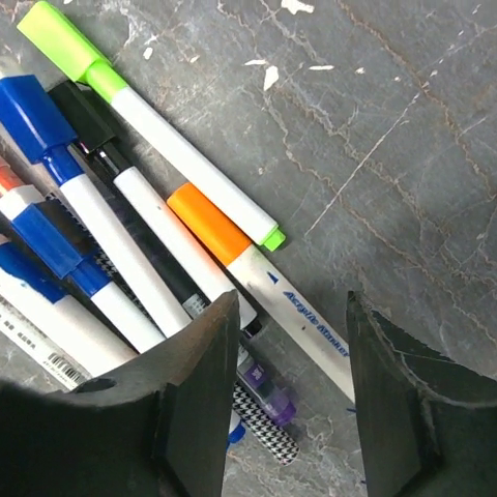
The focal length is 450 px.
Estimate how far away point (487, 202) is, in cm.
15.7
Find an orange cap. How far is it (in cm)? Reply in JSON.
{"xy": [222, 237], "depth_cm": 15.1}
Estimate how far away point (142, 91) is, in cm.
15.3
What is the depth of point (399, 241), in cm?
16.0
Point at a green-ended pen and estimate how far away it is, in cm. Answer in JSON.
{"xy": [46, 26], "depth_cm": 13.8}
